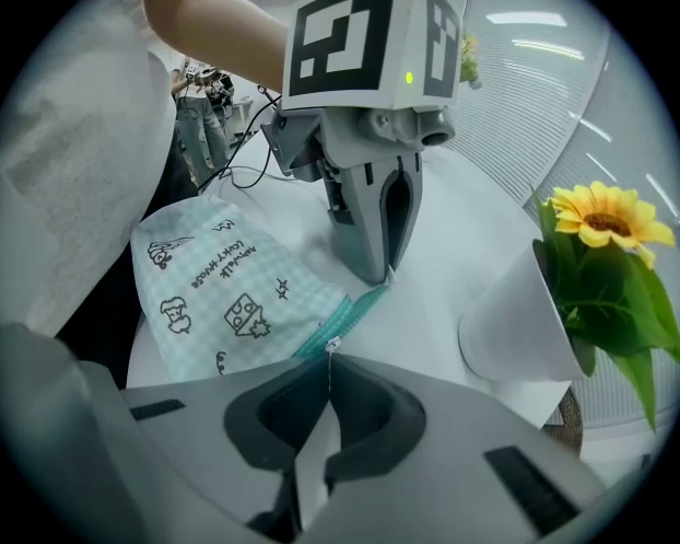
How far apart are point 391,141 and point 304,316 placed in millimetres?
117

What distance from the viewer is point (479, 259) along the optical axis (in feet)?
0.65

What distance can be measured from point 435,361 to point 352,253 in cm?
11.8

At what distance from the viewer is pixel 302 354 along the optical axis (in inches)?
3.78

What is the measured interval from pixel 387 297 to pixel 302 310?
8.3cm

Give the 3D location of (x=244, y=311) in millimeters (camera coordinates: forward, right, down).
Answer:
(89, -57, 24)

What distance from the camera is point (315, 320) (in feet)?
0.34

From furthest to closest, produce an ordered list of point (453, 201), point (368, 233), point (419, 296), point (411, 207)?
point (453, 201) > point (419, 296) > point (411, 207) > point (368, 233)

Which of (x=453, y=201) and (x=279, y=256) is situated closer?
(x=279, y=256)

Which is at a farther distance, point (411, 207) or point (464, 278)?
point (464, 278)

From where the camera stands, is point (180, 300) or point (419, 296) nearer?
point (180, 300)

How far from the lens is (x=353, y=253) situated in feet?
0.45

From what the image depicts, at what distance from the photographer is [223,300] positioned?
0.282 ft

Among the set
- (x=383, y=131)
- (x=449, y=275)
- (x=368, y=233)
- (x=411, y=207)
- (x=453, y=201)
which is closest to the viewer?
(x=383, y=131)

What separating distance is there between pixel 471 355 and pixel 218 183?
1.402 ft

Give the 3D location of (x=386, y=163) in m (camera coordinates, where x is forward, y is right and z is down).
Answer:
(0.090, 0.029, -0.067)

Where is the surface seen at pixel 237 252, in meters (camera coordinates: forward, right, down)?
(0.096, -0.066, -0.013)

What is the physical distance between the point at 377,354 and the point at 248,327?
9.6 centimetres

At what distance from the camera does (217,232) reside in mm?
96

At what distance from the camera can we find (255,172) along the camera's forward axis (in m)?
0.26

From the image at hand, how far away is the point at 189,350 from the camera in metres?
0.07

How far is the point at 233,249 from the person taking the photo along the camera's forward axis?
0.10 meters

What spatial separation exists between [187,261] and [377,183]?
127mm
